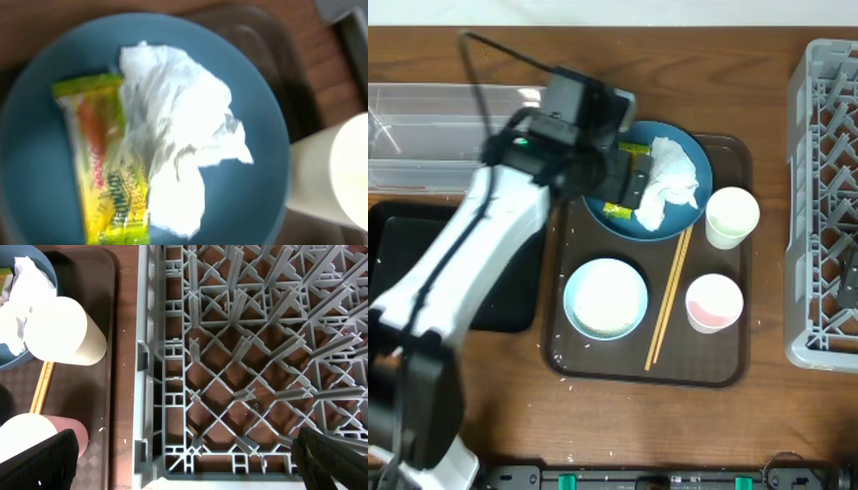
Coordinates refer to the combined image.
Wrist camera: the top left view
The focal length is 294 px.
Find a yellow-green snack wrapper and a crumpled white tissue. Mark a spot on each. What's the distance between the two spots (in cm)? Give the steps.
Yellow-green snack wrapper: pixel (105, 171), depth ≈ 21.5 cm
Crumpled white tissue: pixel (182, 135), depth ≈ 21.4 cm
Gap in the image plane ≈ 6.2 cm
Depth gap = 21.5 − 21.4 = 0.1 cm
Distance = √(gap in the image plane² + depth gap²) = √(6.2² + 0.1²) = 6.2 cm
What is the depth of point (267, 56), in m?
0.277
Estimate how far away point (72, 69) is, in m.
0.214
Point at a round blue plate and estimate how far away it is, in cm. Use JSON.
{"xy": [33, 207], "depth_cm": 20.4}
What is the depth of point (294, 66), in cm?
27.7
